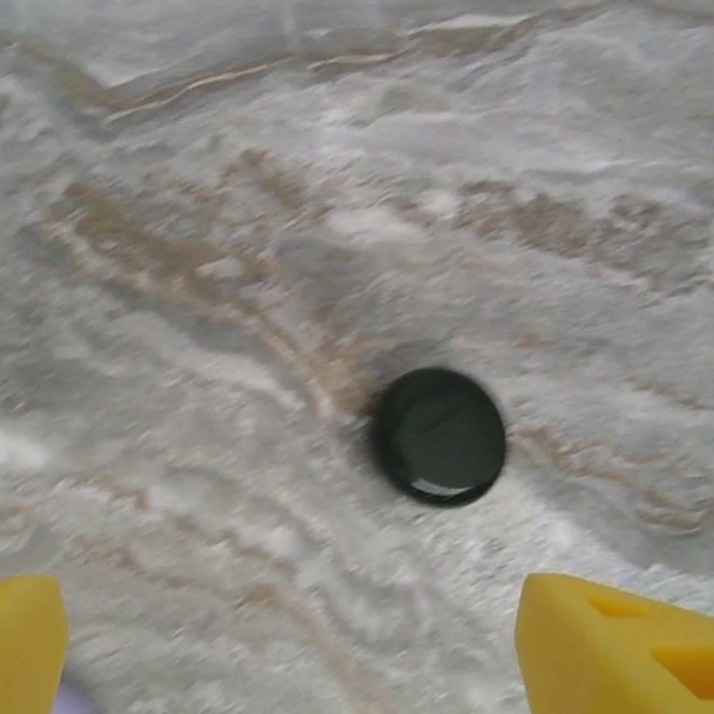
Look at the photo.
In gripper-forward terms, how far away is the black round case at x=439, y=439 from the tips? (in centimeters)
12.1 centimeters
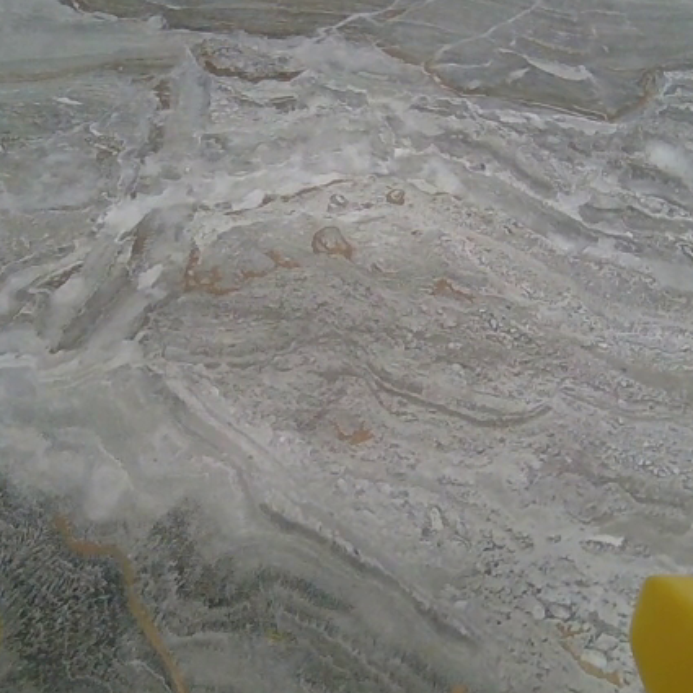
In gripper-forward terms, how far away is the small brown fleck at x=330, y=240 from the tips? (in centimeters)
14.8 centimeters
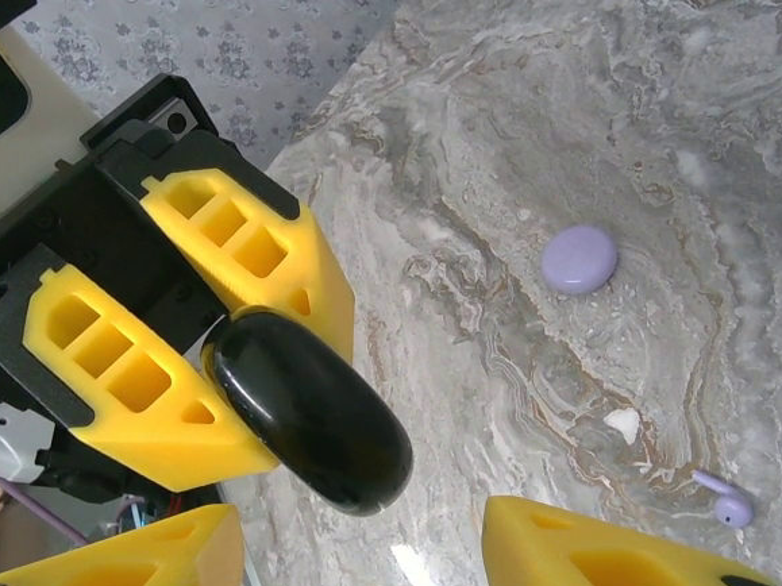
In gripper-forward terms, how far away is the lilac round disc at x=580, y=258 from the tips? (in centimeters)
27.0 centimeters
